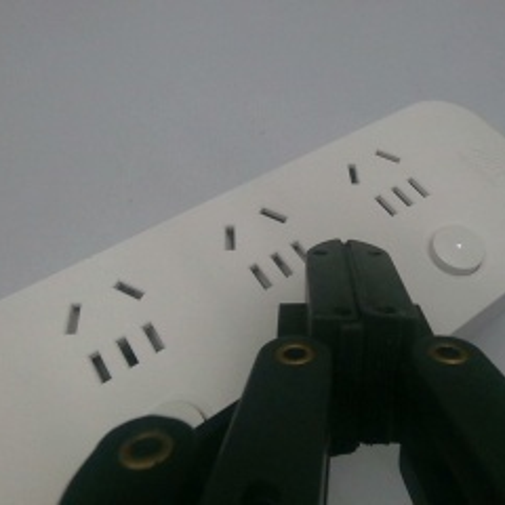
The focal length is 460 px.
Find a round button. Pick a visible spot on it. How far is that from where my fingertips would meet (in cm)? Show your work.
Where the fingertips would meet: at (328, 278), depth: about 11.2 cm
Round button: at (457, 247), depth: about 12.3 cm
Forward = object depth - fingertip depth = 12.3 - 11.2 = 1.1 cm
Right of the fingertips: about 3.6 cm
Down from the fingertips: about -0.8 cm
Distance = sqrt(forward^2 + right^2 + down^2) = sqrt(1.1^2 + 3.6^2 + (-0.8)^2) = 3.8 cm
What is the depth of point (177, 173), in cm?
17.4
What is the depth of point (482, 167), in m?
0.141
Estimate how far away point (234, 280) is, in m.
0.115
